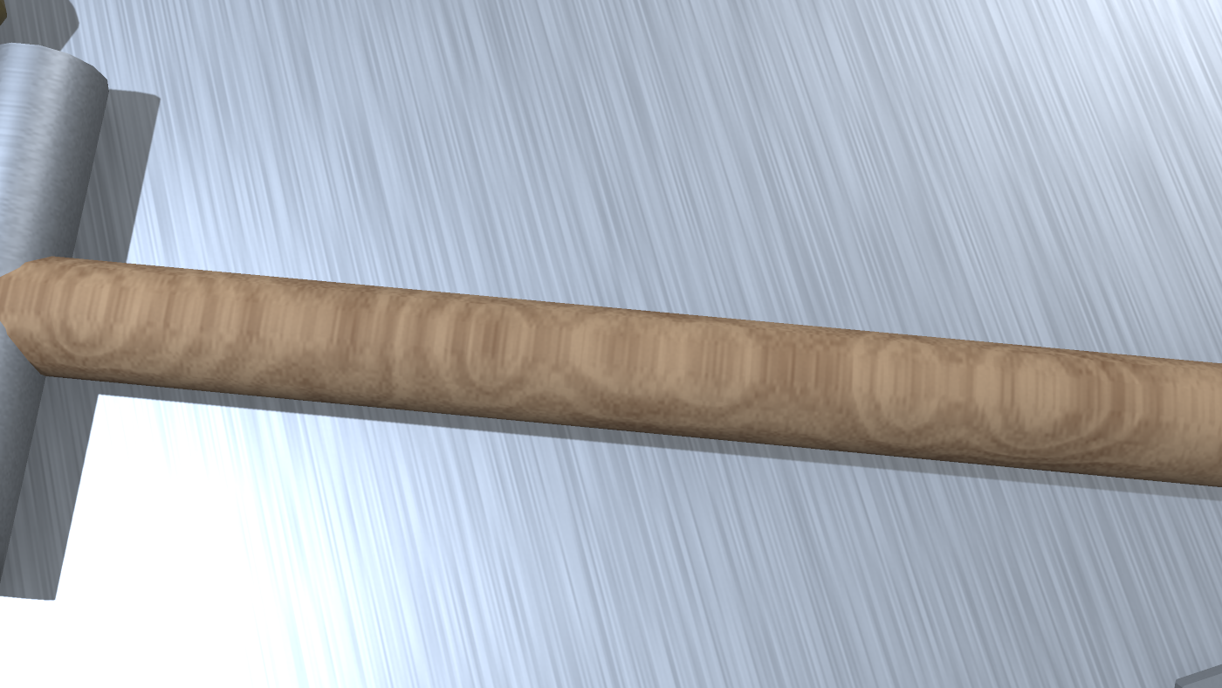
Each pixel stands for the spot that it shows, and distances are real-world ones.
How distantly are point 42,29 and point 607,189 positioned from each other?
0.136 m

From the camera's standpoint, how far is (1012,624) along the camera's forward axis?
320 mm

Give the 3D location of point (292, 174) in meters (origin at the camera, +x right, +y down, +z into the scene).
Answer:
(-0.071, -0.038, 0.352)

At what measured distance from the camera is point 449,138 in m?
0.355

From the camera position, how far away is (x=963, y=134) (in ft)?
1.163

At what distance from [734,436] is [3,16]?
0.609 ft

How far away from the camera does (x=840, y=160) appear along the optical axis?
0.353 meters

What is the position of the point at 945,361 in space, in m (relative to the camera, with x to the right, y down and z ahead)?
(0.066, 0.004, 0.312)

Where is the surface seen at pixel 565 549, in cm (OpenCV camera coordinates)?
(-0.9, 4.2, 32.6)

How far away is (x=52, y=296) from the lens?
12.46 inches

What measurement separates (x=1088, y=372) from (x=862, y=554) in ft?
0.190

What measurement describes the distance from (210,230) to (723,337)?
0.117 metres

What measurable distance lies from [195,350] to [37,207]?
4.7cm

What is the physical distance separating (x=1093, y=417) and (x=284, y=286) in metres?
0.161

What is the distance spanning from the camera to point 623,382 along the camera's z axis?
312mm

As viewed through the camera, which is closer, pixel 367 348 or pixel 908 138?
pixel 367 348

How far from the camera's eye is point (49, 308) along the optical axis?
31.6 cm

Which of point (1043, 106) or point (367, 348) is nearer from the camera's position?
point (367, 348)

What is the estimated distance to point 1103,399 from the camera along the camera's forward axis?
0.308 m

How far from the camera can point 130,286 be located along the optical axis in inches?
12.51

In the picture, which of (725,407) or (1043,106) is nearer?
(725,407)
